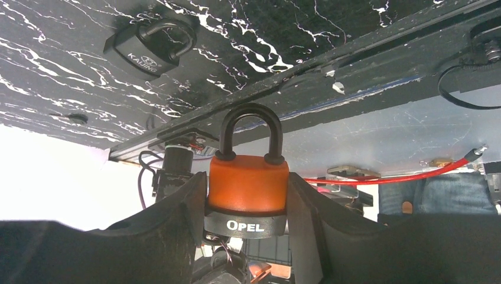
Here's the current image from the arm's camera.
Taking its longest dimension, the orange padlock at pixel (247, 177) measures about 3 in.
The true width of the black padlock at pixel (141, 54) is 2 in.
Going straight from the black padlock at pixel (141, 54) to the orange padlock at pixel (247, 177) covers 7 in.
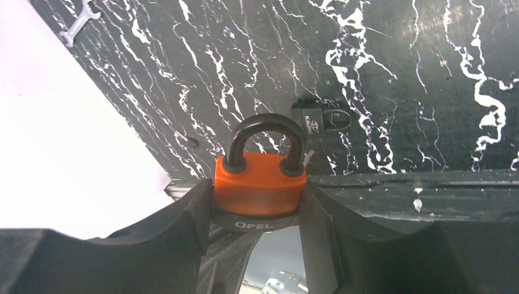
The true width of the padlock at pixel (260, 179) is 2 in.
